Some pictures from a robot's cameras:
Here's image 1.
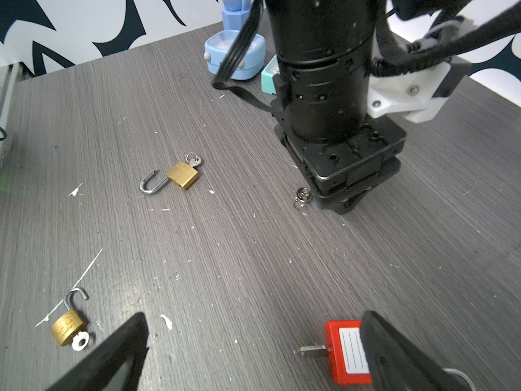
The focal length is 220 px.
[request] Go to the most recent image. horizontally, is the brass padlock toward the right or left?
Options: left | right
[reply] left
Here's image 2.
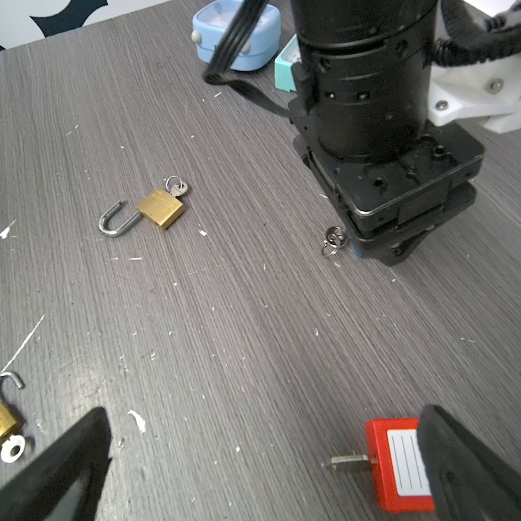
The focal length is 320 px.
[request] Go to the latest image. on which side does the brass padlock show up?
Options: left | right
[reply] left
